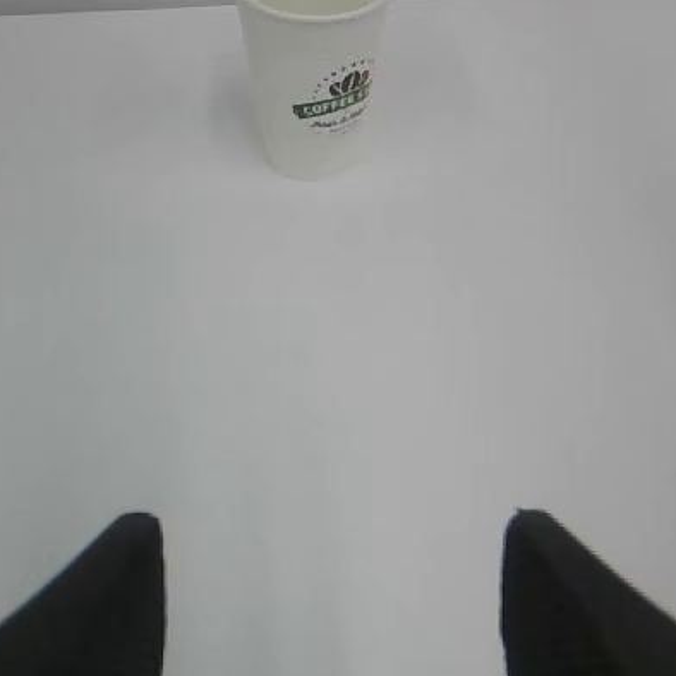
> Approach-axis distance from fingertips to the paper cup, please. I need it in cm.
about 33.7 cm
> which direction should the robot hand go, and how much, to face the paper cup straight on
I need it in cm.
0.7 cm to the left; 7.5 cm up
